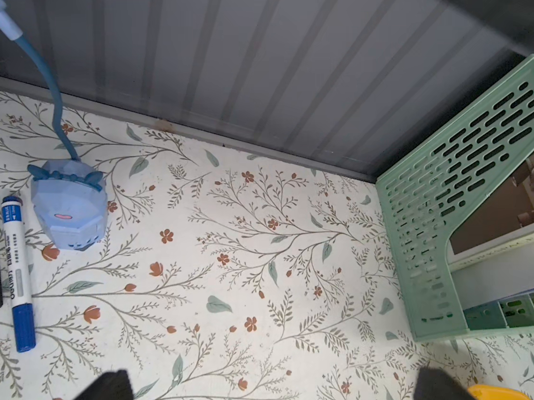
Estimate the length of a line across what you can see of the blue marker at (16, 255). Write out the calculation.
Actual size ≈ 14.1 cm
Opposite edges: (11, 195), (25, 351)
Size in pixels = √((25 − 11)² + (351 − 195)²) = 157 px
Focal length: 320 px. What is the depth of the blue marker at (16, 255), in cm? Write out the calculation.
Depth = focal length × actual size / size in pixels = 320 × 14.1 / 157 = 28.7 cm
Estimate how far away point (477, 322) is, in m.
0.453
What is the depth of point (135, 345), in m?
0.322
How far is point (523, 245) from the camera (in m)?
0.373
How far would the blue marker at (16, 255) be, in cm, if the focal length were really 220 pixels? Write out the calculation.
Depth = focal length × actual size / size in pixels = 220 × 14.1 / 157 = 19.8 cm
